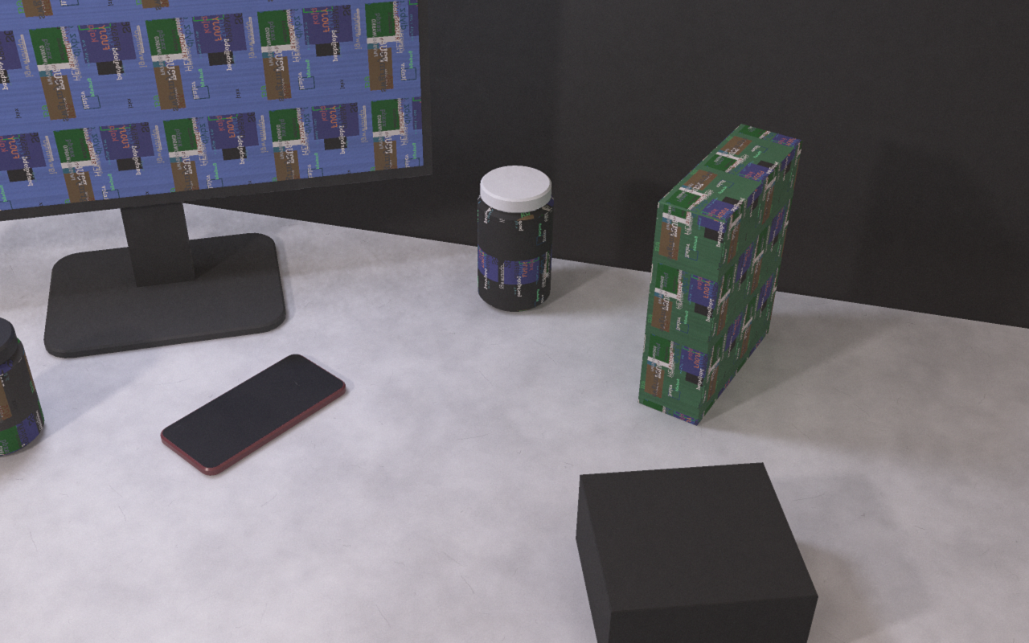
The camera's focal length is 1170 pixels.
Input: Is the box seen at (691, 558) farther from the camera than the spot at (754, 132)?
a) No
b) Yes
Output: a
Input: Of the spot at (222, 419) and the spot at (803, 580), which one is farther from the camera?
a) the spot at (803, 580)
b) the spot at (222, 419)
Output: b
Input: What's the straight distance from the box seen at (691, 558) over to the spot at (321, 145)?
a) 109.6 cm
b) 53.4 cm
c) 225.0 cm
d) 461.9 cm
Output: b
